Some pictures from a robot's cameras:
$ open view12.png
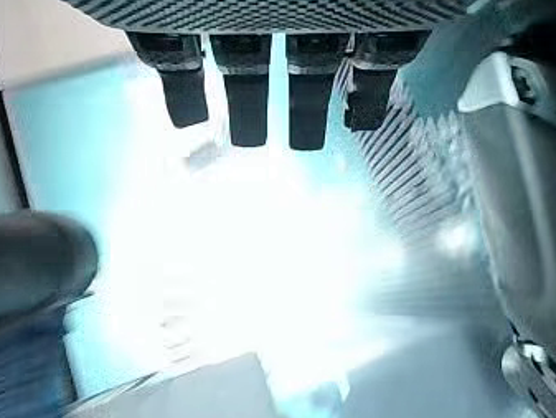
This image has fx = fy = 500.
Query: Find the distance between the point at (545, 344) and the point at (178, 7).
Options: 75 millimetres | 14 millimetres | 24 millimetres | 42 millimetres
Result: 75 millimetres
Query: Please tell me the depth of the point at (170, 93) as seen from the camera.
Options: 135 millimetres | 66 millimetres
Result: 135 millimetres
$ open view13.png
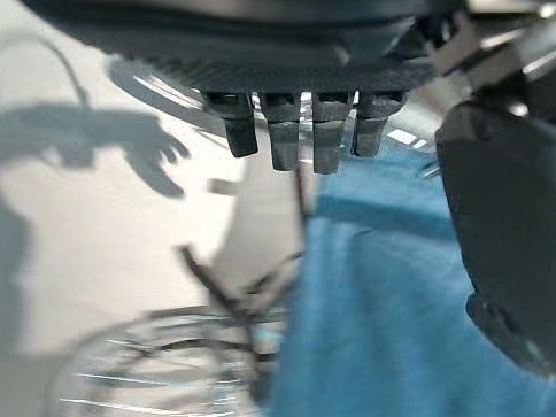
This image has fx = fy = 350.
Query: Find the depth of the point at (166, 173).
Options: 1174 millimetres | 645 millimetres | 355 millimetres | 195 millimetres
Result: 645 millimetres
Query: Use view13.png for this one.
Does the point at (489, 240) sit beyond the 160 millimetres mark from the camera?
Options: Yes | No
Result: No
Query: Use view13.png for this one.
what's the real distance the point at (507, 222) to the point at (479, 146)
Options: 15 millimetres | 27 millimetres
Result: 15 millimetres
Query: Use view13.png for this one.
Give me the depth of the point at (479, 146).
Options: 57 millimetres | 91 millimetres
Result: 57 millimetres
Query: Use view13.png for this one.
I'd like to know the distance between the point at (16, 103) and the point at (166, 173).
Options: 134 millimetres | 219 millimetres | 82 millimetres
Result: 219 millimetres
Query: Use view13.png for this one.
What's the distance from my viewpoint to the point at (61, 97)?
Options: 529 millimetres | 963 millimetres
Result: 529 millimetres
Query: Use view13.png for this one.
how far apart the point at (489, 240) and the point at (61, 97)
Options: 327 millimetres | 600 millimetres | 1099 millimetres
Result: 600 millimetres
